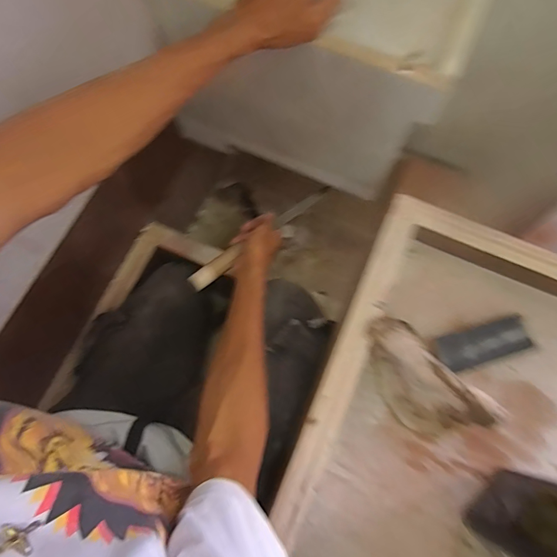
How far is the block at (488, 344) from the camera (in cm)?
51.0
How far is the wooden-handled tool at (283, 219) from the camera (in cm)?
63.9
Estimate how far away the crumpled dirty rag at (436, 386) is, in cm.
47.9
